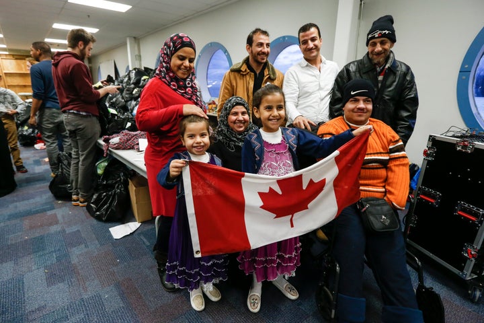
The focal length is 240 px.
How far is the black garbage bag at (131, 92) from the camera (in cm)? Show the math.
Endpoints: (122, 93), (140, 93)
Real size: about 30.1 cm
Size in the image = 140 - 122 = 18 px
Distance from the camera = focal length * real size / size in the image = 240 * 30.1 / 18 = 401.3 cm
